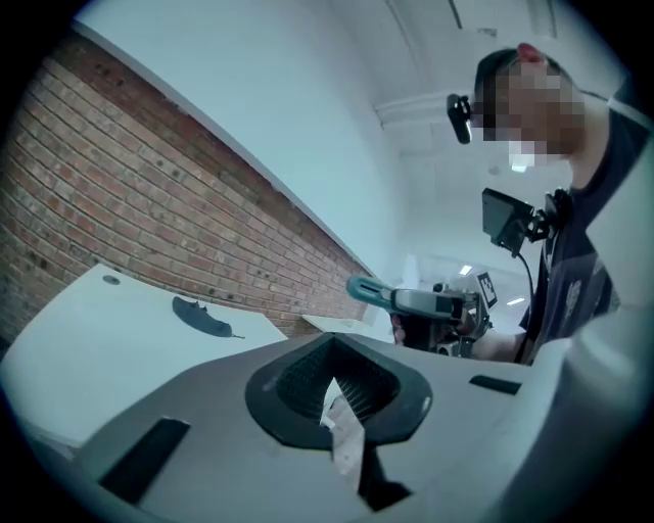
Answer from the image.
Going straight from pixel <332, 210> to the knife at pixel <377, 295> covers 93.1cm.
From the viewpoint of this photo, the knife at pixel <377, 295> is 17.1cm away.
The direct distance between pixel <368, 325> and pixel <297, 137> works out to 235.3cm.
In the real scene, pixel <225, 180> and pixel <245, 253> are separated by 37.8cm, point to point.
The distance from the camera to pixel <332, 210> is 102.3cm.
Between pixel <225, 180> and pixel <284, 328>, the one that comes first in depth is pixel <225, 180>.
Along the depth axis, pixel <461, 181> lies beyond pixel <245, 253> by 94.2cm.
